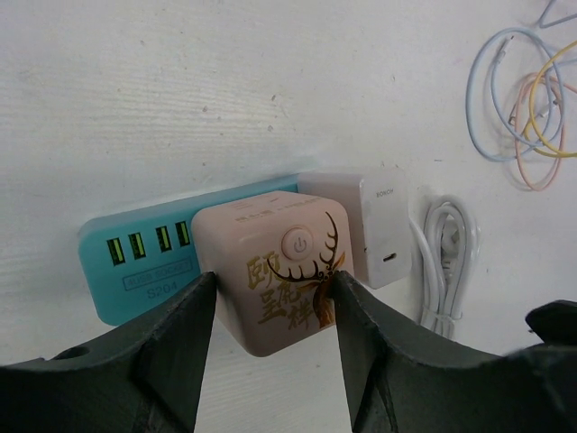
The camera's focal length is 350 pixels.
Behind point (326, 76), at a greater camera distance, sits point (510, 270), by 0.146 metres.
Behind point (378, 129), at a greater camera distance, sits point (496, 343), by 0.128 metres.
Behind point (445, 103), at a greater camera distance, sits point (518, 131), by 0.057 metres.
